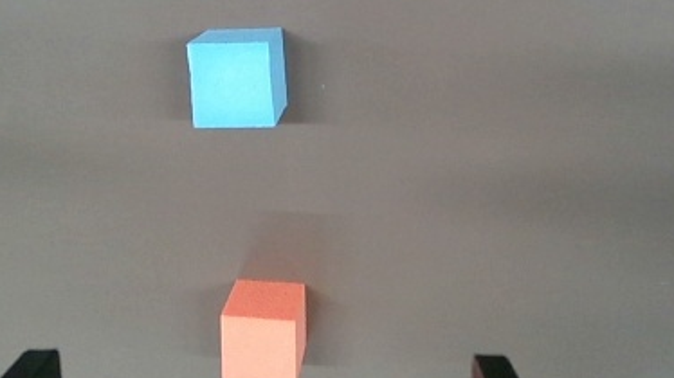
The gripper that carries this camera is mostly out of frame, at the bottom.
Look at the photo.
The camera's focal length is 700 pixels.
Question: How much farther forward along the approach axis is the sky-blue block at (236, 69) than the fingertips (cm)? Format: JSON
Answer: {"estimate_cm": 33.3}

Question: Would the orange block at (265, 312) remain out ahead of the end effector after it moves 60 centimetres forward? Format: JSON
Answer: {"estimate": false}

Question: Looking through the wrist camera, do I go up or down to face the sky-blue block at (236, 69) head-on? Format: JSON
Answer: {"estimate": "up"}

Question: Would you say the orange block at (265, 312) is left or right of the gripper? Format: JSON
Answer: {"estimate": "left"}

